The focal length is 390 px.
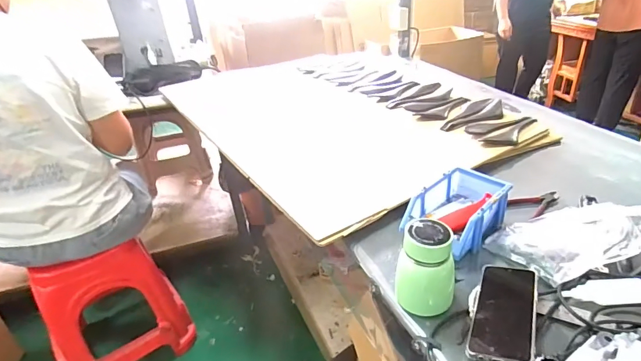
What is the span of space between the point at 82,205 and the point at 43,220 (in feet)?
0.317

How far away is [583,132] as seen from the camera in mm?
953

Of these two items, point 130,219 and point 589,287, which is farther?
point 130,219

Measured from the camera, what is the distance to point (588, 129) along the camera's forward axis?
95.9cm

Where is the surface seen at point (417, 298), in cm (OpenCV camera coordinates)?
(13.8, 16.5, 54.0)

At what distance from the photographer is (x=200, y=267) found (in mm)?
1951

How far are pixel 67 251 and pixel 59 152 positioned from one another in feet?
1.066

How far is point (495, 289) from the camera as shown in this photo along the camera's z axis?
1.777 feet

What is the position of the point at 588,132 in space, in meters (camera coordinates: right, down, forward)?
(0.692, -0.124, 0.947)

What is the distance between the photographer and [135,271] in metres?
1.408

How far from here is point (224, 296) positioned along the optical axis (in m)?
1.859

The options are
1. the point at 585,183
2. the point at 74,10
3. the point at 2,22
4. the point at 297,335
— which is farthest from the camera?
the point at 74,10

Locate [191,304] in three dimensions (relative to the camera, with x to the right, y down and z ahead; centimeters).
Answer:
(-55.3, 54.0, 179.7)

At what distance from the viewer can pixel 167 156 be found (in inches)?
94.31

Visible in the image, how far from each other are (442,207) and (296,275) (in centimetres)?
98.2

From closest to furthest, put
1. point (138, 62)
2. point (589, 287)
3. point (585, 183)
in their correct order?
point (589, 287) → point (585, 183) → point (138, 62)

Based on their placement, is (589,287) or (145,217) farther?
(145,217)

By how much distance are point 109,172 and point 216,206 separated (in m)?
0.869

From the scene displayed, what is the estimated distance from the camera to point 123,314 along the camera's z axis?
1.900 meters

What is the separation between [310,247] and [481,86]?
89.9 centimetres

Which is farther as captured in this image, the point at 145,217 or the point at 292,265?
the point at 292,265

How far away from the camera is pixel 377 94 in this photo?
1.326m

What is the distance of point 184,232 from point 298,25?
125.6 cm
